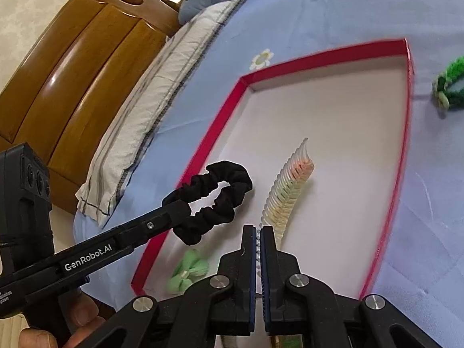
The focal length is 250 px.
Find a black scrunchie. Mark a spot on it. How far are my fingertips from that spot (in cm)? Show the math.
Where the fingertips would meet: at (256, 237), depth ≈ 12.9 cm
Black scrunchie: at (220, 200), depth ≈ 19.4 cm
Ahead = object depth - fingertip depth = 19.4 - 12.9 = 6.5 cm
Right of the fingertips ≈ -2.8 cm
Down from the fingertips ≈ -1.1 cm
Straight-line distance = sqrt(ahead^2 + right^2 + down^2) = sqrt(6.5^2 + (-2.8)^2 + (-1.1)^2) = 7.2 cm
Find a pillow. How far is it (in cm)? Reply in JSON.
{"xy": [153, 102], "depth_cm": 53.9}
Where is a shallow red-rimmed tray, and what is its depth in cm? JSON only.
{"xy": [408, 102], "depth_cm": 13.0}
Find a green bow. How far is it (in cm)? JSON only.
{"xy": [187, 270], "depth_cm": 19.2}
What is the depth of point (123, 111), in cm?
70.2
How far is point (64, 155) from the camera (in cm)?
70.2
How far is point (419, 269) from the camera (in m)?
0.102
